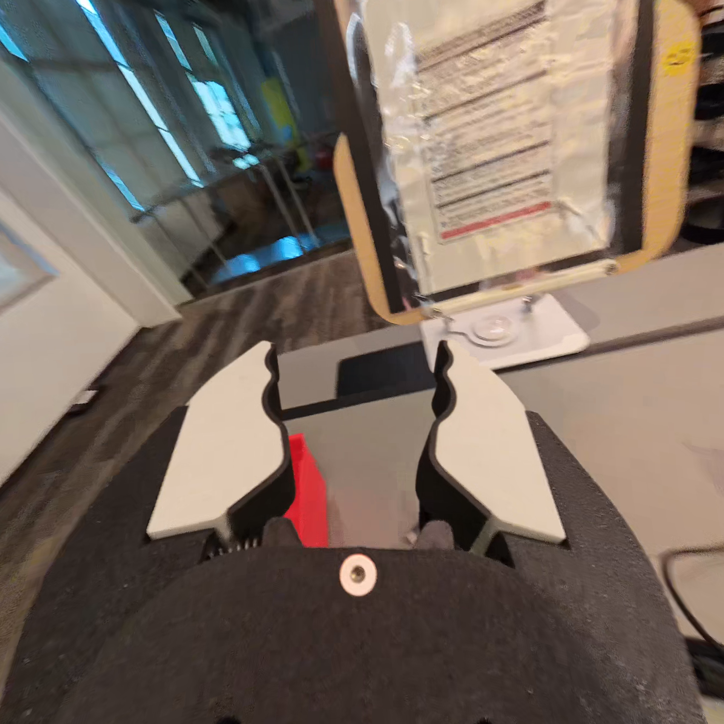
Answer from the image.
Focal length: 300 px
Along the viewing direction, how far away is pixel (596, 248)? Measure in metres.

0.34 m

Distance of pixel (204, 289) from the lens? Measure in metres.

3.40 m

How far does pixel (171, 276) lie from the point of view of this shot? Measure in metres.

3.08 m

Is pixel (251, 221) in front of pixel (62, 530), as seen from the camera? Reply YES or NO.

NO

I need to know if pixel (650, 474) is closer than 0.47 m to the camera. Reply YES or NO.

YES

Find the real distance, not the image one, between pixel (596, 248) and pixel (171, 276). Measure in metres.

3.59 m

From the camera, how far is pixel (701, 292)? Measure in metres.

0.44 m

